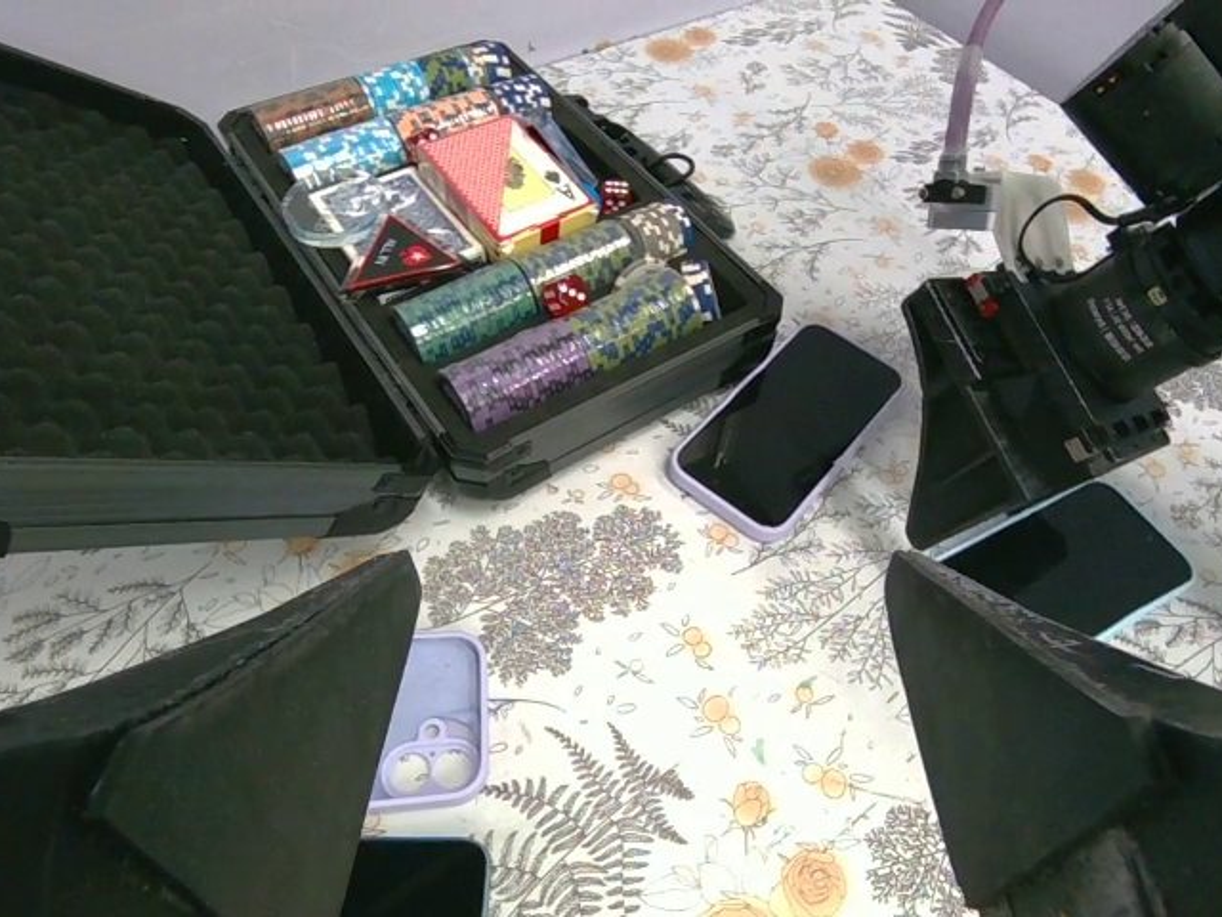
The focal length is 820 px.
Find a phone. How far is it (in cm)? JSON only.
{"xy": [764, 453], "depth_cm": 45.1}
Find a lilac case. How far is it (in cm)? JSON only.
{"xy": [438, 744], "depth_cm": 35.5}
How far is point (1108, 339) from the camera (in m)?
0.333
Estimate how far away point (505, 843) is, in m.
0.339
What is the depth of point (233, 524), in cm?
31.3
